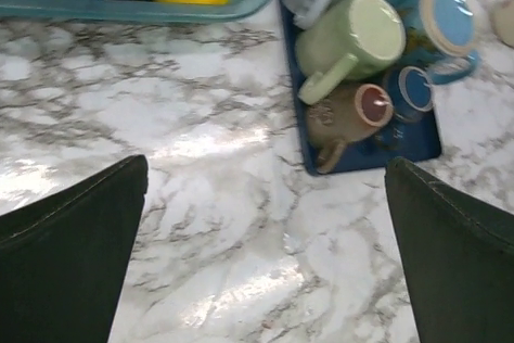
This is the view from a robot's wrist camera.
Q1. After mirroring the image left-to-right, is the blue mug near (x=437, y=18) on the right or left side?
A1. Left

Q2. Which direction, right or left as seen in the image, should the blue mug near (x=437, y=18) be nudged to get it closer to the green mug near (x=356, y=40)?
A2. Left

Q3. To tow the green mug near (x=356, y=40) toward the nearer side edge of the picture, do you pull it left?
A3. No

